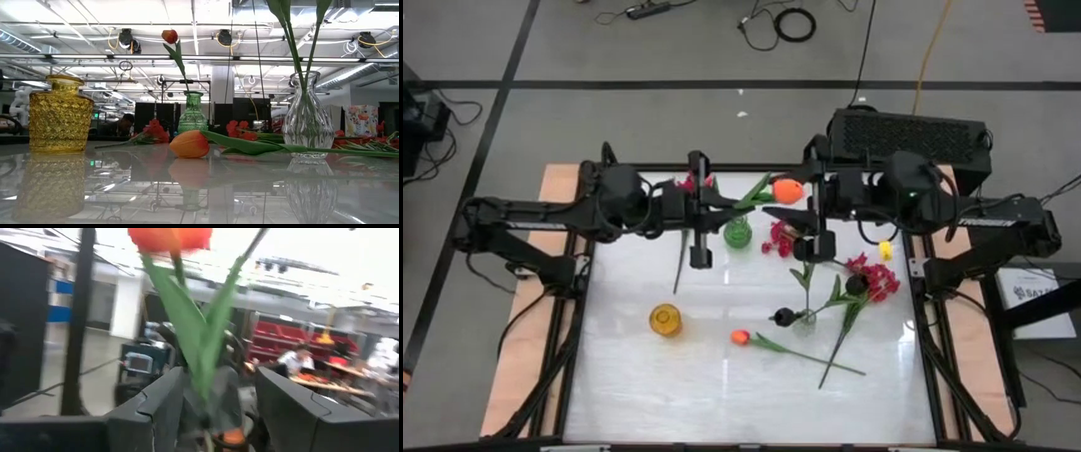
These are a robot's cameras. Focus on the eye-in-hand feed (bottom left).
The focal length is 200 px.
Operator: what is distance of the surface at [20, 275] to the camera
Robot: Roughly 82.4 in
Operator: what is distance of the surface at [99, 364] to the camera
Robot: Roughly 158.1 in
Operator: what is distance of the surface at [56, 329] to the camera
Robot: Roughly 164.2 in
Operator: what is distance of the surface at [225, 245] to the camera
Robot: Roughly 139.2 in
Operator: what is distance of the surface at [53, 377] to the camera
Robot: Roughly 122.6 in
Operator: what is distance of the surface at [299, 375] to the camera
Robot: Roughly 121.9 in
